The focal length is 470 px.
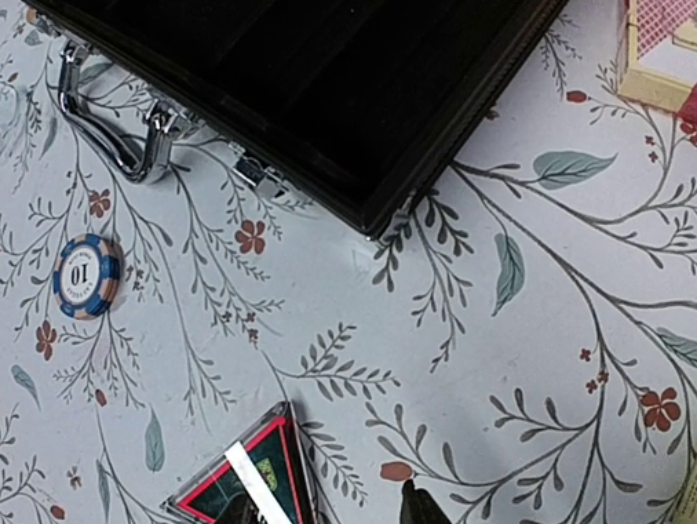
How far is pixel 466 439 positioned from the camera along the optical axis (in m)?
0.145

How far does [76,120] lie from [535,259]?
0.742 feet

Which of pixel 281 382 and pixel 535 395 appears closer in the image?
pixel 535 395

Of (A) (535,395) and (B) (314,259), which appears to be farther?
(B) (314,259)

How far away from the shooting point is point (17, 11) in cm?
28.2

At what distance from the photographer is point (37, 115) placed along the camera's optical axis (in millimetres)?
235

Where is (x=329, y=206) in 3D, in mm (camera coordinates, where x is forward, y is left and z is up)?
(141, 6, 17)

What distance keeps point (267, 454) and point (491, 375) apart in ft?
0.266

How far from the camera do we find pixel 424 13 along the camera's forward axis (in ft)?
0.549

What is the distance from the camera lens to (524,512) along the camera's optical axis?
134 mm

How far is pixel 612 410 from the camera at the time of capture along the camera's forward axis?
0.135 m

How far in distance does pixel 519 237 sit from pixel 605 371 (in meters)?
0.054

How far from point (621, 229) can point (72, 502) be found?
26.0 centimetres

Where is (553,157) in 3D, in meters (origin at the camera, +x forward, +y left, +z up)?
(0.157, -0.075, 0.038)

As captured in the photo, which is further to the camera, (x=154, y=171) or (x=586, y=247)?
(x=154, y=171)

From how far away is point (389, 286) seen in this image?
0.532 feet

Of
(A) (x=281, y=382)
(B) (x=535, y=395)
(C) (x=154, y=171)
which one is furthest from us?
(C) (x=154, y=171)

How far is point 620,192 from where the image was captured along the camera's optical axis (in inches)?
5.85

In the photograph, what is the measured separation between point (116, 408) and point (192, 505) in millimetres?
56

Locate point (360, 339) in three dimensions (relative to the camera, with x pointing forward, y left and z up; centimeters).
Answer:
(16.1, -0.4, -2.7)

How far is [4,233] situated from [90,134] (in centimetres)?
8.7

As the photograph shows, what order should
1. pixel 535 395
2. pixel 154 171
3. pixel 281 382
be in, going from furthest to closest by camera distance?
1. pixel 154 171
2. pixel 281 382
3. pixel 535 395

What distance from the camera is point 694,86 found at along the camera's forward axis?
0.129 metres
